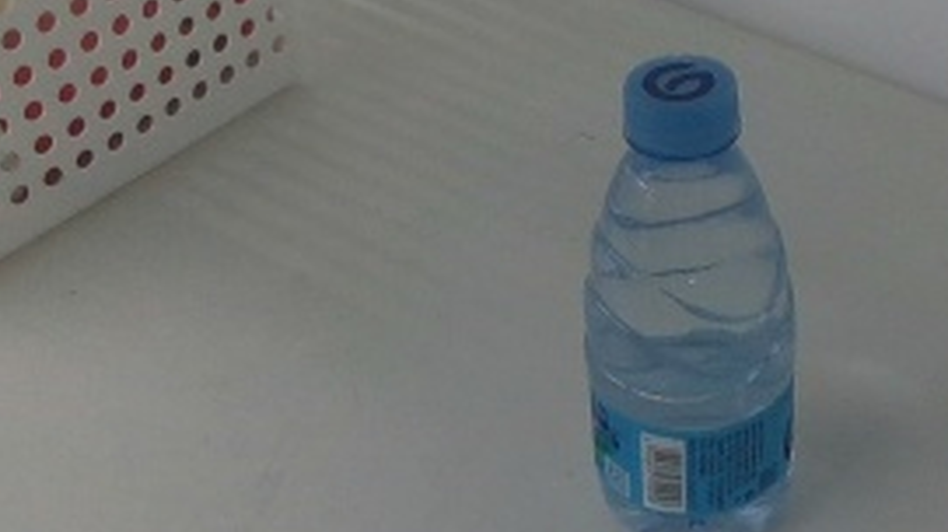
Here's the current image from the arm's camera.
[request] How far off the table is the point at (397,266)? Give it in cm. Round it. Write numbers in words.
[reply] zero centimetres
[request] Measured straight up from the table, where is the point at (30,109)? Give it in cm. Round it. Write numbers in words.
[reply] seven centimetres
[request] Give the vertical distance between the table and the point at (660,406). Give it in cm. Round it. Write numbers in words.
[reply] seven centimetres
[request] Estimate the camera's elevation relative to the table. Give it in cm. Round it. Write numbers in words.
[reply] thirty-eight centimetres
